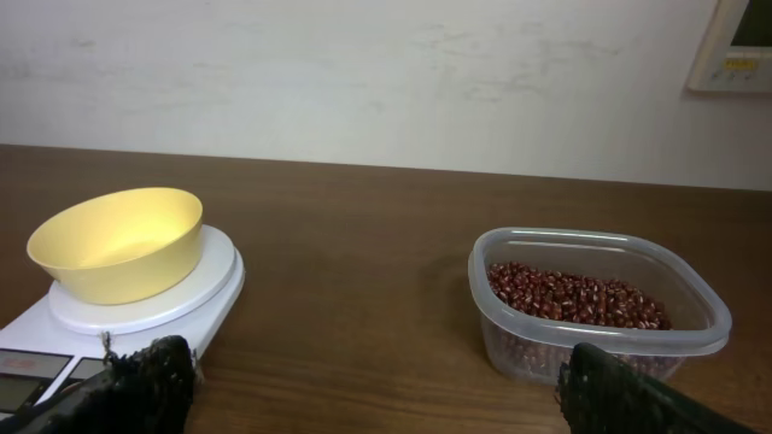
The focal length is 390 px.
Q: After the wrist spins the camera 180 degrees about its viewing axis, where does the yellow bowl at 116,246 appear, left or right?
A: Right
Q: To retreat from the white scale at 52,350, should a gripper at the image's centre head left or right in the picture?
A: Right
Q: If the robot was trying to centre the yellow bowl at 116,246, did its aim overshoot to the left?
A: No
